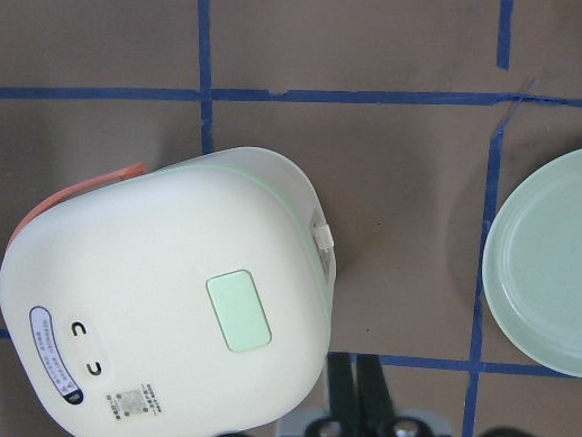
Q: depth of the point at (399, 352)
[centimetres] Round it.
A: 48 cm.
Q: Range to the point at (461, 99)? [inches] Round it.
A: 16 in.
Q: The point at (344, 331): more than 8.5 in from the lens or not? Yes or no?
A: Yes.
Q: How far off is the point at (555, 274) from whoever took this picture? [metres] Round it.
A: 0.43 m.
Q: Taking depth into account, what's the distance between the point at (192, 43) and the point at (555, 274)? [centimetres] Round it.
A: 36 cm.
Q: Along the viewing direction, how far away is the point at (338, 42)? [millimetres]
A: 417 mm.
